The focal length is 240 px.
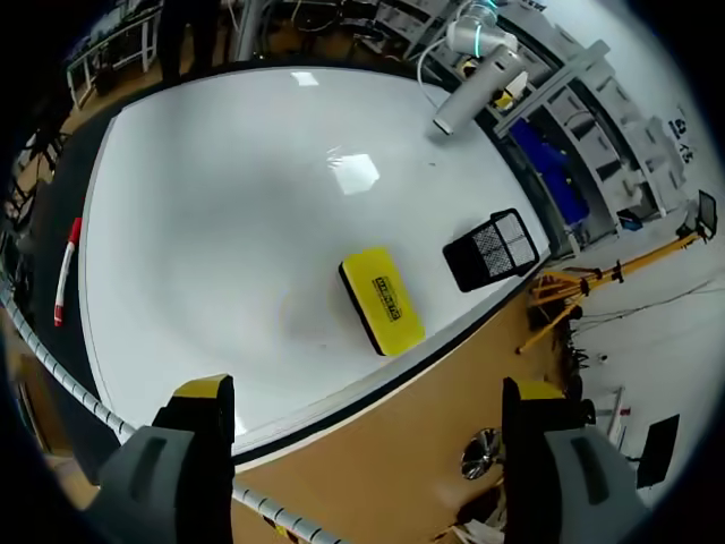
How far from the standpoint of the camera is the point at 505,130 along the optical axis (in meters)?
1.39

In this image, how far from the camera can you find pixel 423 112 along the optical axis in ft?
1.42

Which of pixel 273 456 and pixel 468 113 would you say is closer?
pixel 273 456

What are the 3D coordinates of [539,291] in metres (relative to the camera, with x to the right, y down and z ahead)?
(1.378, 0.116, 1.562)

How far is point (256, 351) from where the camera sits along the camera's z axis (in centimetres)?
19.9

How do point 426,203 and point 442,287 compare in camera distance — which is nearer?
point 442,287

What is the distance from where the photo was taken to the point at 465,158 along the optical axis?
43.1 cm

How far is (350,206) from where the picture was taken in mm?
284

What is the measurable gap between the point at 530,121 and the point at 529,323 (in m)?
1.62

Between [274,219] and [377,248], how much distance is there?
11.8 cm

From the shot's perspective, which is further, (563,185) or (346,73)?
(563,185)

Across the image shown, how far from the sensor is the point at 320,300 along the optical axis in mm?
237

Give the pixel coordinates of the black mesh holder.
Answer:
(489, 248)

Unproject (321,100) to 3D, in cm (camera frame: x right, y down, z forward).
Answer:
(-8.3, -31.0, 32.9)

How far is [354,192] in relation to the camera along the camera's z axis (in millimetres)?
293

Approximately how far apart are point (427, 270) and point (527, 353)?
175.5 centimetres

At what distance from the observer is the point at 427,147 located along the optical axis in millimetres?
388

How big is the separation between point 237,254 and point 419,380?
3.648 ft
